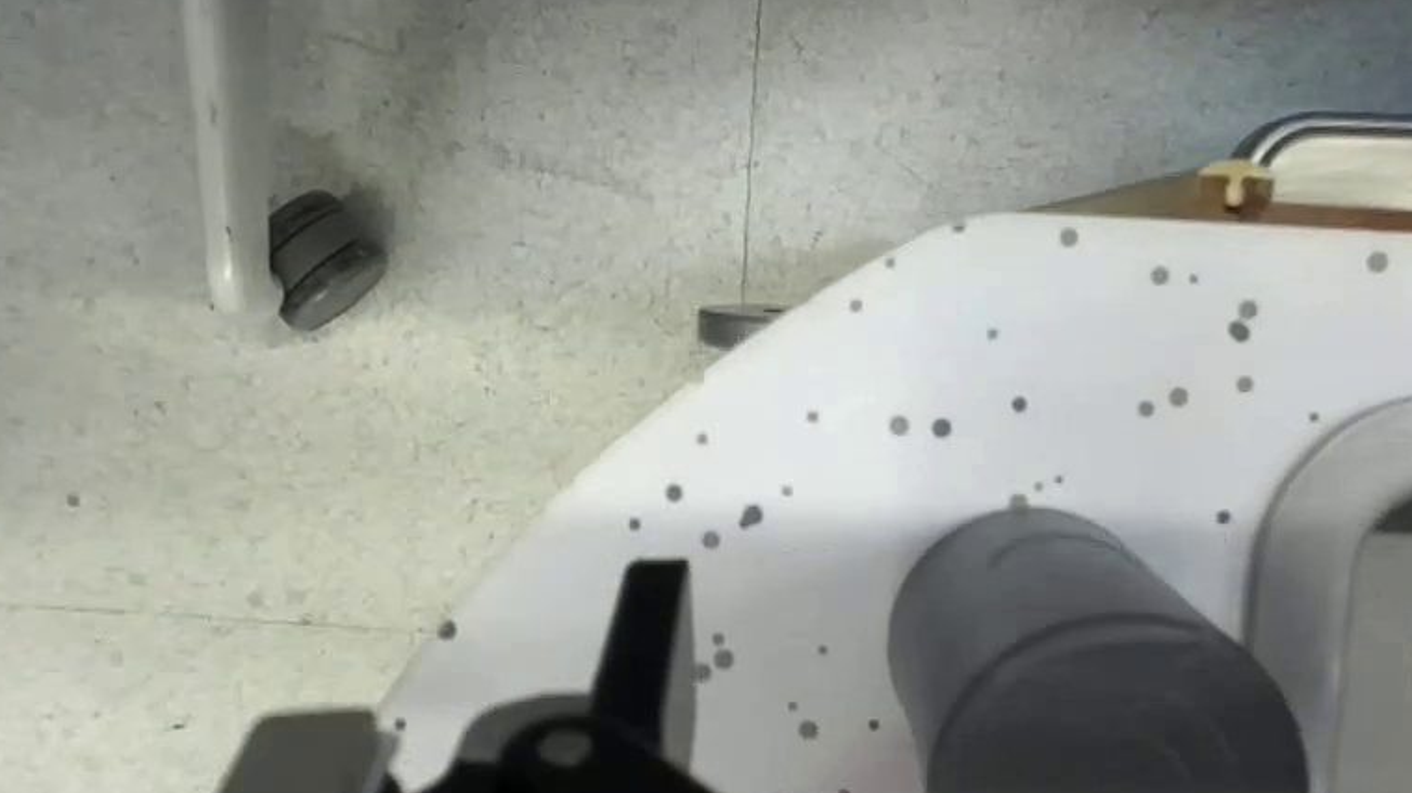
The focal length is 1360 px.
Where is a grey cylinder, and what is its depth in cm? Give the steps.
Location: (1106, 730)
Edge pixels: (923, 761), (1267, 674)
Span in the image = √((1267 - 923)² + (761 - 674)²) = 355 px
Actual span ≈ 3.8 cm
Distance from the camera = focal length × actual span / span in the image = 1360 × 3.8 / 355 = 14.6 cm
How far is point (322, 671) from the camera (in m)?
0.78
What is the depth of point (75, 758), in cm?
78.9
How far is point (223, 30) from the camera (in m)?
0.61
